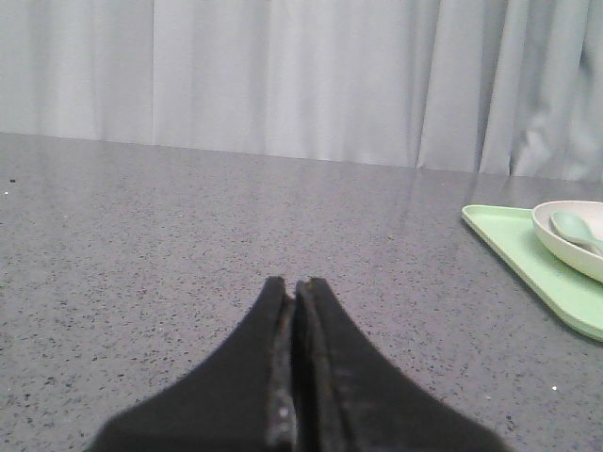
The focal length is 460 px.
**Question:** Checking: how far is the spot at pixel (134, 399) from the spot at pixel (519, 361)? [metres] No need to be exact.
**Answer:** 0.22

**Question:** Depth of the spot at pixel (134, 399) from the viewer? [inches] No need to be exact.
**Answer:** 9

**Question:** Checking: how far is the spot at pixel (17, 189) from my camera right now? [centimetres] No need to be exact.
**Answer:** 50

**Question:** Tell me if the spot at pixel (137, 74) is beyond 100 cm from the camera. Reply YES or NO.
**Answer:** NO.

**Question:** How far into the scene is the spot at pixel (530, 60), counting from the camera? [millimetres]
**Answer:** 747

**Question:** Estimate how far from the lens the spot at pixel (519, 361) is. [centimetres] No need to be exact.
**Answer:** 29

